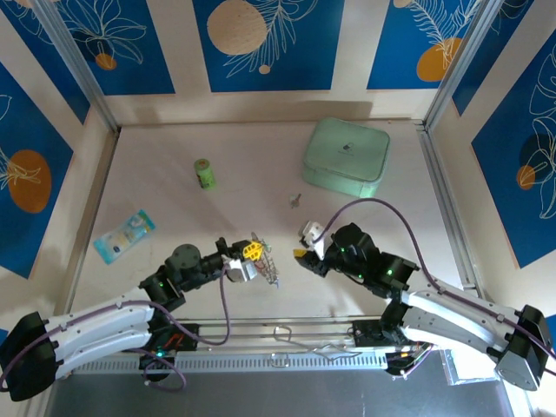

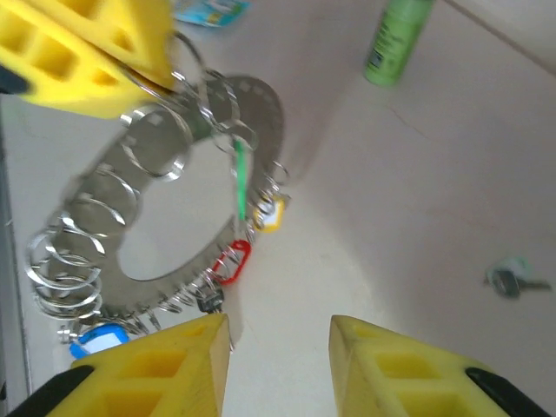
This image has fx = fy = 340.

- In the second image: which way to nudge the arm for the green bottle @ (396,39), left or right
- Right
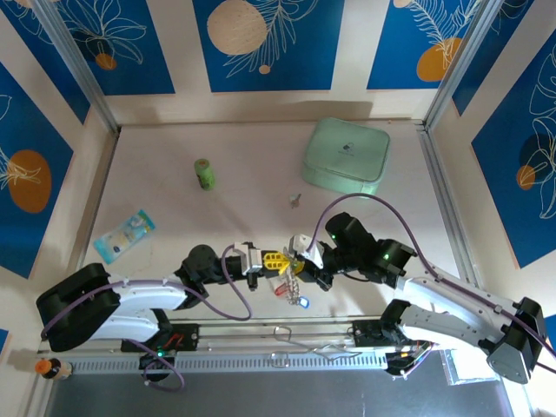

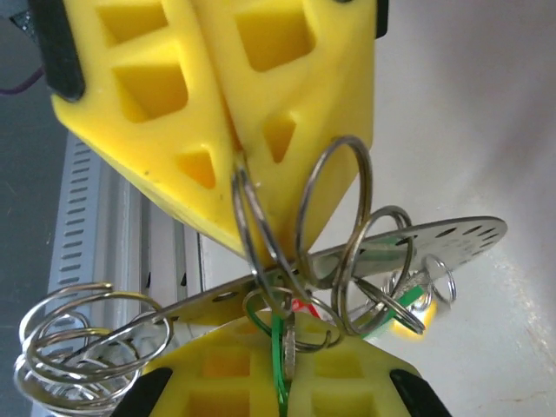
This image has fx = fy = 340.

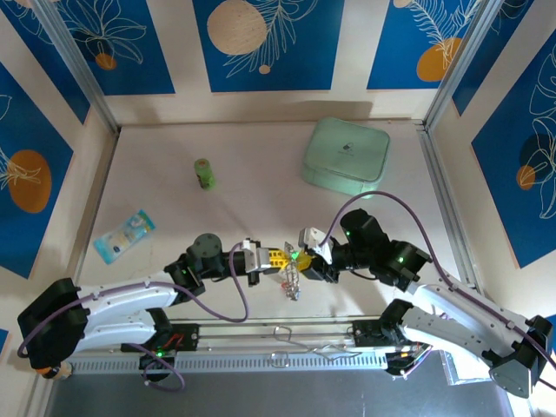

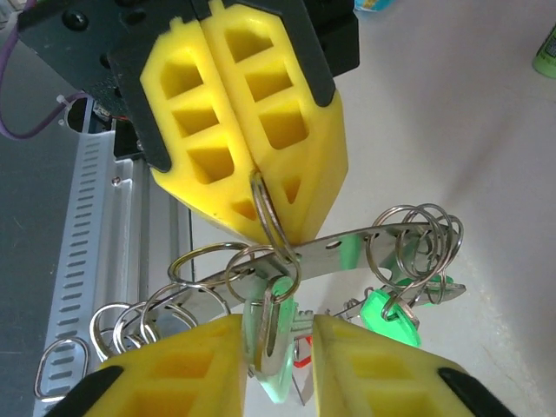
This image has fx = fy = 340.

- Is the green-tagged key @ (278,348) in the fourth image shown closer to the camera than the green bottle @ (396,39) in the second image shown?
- Yes
